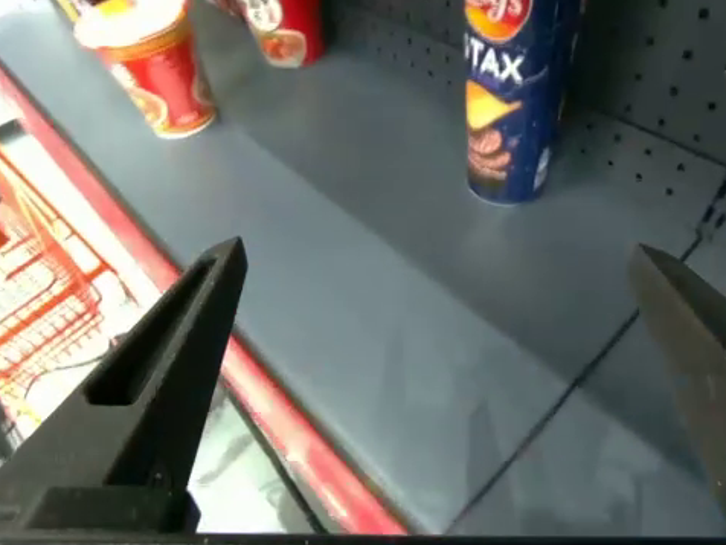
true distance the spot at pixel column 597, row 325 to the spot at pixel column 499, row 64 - 18.4 cm
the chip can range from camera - 30.5 cm
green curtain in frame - no
